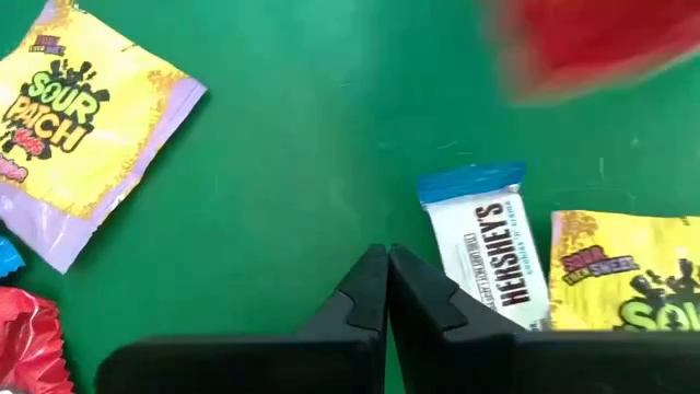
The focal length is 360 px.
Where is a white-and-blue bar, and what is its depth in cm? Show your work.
Position in the image: (492, 246)
Edges: (442, 259), (534, 241)
Apparent size = √((534 − 442)² + (259 − 241)²) = 94 px
Physical size ≈ 2.9 cm
Distance = focal length × physical size / apparent size = 360 × 2.9 / 94 = 11.1 cm
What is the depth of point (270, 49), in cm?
14.2
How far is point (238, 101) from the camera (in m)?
0.138
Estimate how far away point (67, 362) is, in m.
0.123
